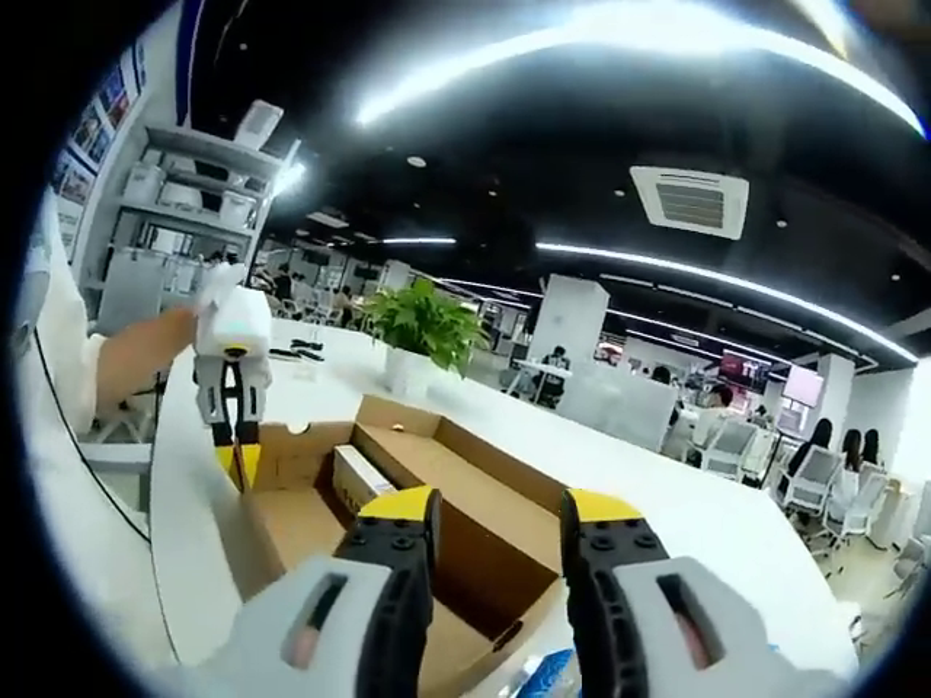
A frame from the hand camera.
Q: Suppose the picture is spun 180°: on which side of the ceiling air vent at pixel (700, 202) does the green plant at pixel (418, 320) land, left or right?
A: right
Q: If the gripper drifted off the ceiling air vent at pixel (700, 202) and ended up over the green plant at pixel (418, 320), which way did it drift, right or left?
A: left
